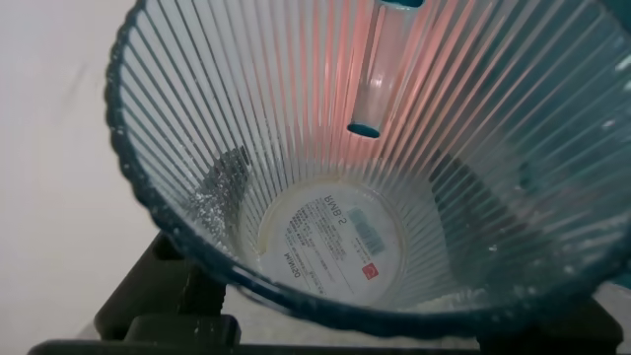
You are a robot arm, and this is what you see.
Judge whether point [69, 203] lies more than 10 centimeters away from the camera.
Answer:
yes
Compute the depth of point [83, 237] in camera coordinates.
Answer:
about 34.5 centimeters
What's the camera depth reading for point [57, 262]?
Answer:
about 34.5 centimeters
